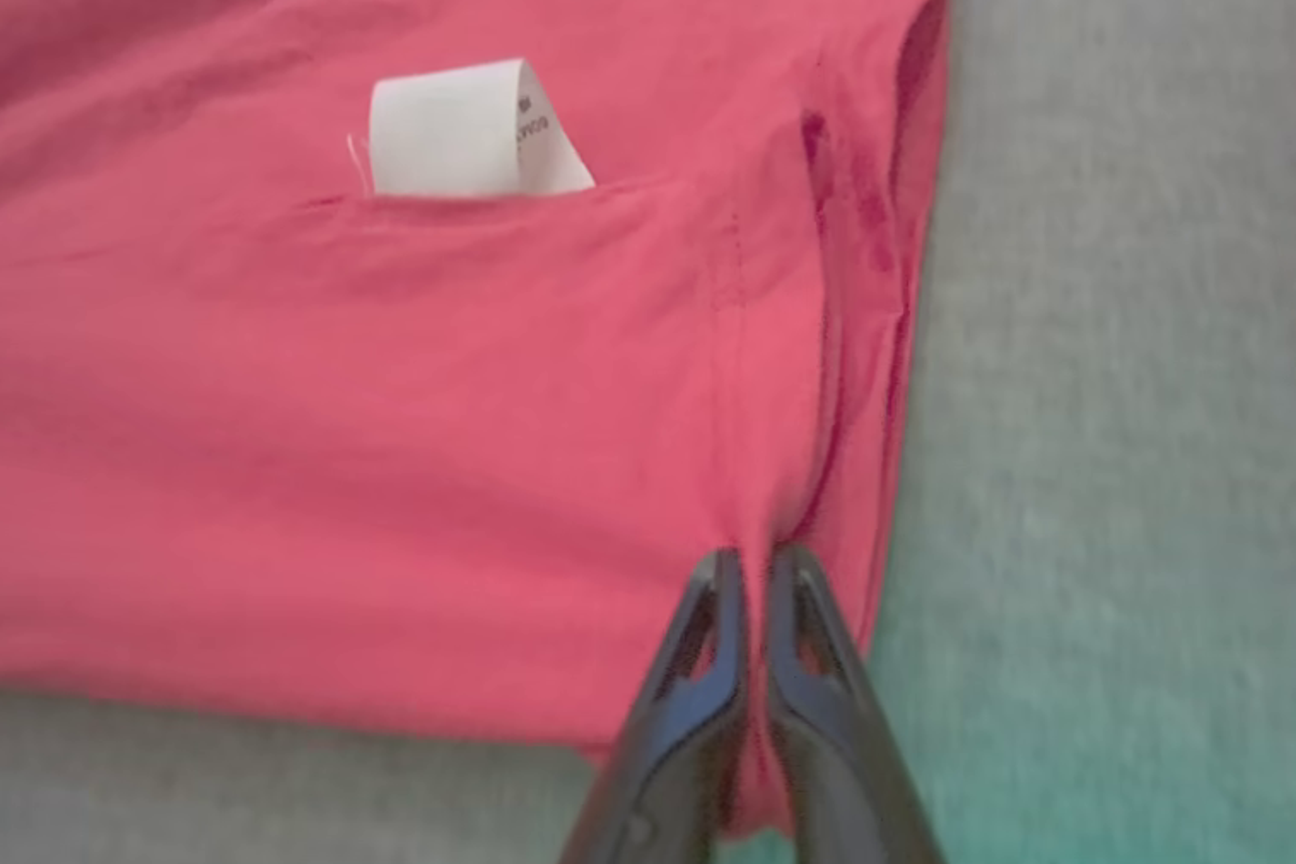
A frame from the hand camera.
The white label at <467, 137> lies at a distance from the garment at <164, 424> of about 68mm.
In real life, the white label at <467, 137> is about 32mm long.
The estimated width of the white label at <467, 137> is 20mm.
